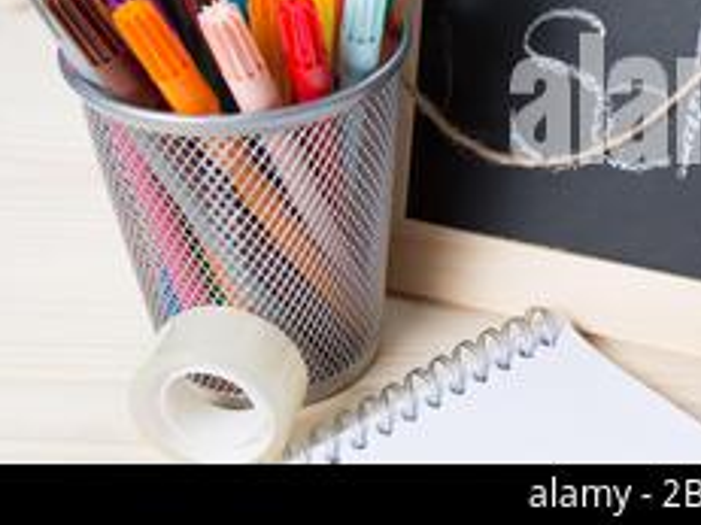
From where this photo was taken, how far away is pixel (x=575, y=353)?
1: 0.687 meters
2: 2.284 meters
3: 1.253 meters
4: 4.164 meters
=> 1
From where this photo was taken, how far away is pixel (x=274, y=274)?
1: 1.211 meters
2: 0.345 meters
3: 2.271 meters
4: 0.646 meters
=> 4
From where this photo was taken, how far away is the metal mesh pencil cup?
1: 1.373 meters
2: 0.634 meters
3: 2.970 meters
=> 2
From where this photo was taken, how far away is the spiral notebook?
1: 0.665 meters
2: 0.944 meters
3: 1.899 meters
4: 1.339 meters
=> 1
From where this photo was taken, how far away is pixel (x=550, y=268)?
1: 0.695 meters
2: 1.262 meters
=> 1
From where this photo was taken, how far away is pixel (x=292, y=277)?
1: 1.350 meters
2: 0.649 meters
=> 2
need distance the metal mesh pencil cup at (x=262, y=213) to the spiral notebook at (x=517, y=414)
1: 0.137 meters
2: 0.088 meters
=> 2
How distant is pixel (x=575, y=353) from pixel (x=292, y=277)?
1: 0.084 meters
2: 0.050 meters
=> 1
